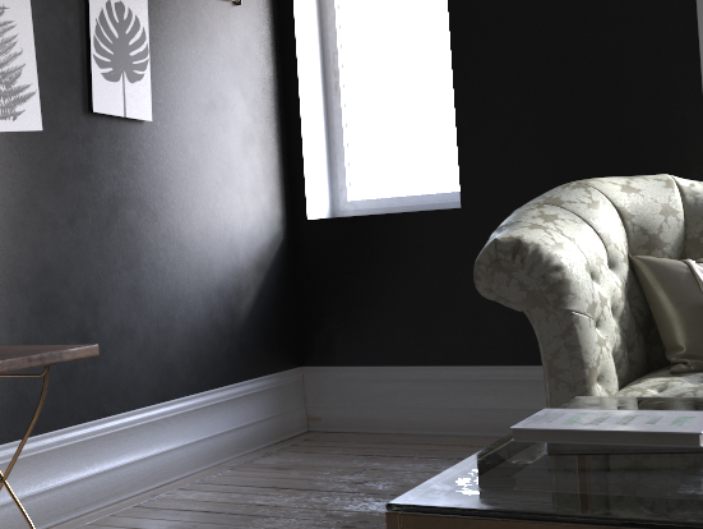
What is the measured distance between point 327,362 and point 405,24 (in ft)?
5.89

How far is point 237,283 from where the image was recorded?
5.34 metres

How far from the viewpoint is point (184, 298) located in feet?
16.2

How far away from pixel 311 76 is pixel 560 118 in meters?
1.39

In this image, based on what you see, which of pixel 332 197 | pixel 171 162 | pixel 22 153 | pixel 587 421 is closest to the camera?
pixel 587 421

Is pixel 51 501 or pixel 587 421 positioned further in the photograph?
pixel 51 501

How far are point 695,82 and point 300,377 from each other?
7.74ft

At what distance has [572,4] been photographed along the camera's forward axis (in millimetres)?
5203

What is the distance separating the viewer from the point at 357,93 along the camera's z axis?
604 centimetres

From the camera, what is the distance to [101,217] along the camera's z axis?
442 cm

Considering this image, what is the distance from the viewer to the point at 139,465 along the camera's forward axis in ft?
14.8

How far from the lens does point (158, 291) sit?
475 centimetres

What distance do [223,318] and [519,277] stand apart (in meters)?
1.94

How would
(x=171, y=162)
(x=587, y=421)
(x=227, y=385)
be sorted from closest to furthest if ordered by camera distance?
1. (x=587, y=421)
2. (x=171, y=162)
3. (x=227, y=385)

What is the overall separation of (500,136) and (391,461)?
63.2 inches

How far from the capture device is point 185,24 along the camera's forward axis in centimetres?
503

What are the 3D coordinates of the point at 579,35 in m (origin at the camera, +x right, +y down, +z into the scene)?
(1.03, -1.04, 5.19)

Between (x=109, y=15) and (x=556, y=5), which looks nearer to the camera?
(x=109, y=15)

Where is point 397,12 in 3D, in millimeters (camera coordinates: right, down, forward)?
(238, -1319, 5928)

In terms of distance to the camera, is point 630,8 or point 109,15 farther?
point 630,8

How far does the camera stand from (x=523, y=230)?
3.75m

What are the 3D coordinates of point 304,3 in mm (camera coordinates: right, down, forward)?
(-248, -1371, 5908)

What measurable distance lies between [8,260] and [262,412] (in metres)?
1.87
